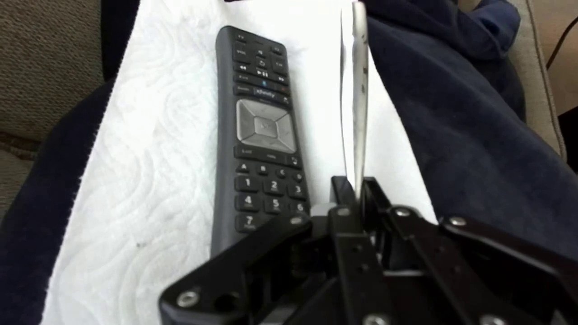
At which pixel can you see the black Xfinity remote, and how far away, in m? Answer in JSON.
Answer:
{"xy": [266, 126], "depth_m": 0.189}

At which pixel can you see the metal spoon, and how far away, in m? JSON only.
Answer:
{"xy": [360, 99], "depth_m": 0.158}

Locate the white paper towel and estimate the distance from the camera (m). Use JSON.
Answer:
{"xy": [149, 180], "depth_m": 0.165}

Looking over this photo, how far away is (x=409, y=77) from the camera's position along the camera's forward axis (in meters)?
0.24

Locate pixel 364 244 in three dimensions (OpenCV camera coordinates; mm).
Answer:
(22, 24, 99)

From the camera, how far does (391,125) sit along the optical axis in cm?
21.4

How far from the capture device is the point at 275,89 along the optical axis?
0.21 metres

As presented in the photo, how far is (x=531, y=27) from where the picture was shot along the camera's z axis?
54.7 centimetres

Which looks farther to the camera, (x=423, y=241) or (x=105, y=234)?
(x=105, y=234)

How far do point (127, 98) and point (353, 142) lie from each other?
0.415 feet

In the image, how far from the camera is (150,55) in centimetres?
20.5

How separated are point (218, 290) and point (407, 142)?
16.2 cm

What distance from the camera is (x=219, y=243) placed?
5.83 inches

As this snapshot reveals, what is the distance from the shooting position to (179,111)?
19.3 centimetres

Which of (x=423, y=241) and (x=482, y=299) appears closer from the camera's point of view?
(x=482, y=299)

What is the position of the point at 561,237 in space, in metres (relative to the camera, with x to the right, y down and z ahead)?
(0.176, 0.048, 0.217)

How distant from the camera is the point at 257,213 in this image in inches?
6.14

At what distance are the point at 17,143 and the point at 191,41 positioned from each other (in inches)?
5.97

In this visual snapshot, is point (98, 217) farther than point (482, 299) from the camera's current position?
Yes

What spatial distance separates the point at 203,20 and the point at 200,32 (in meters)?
0.01
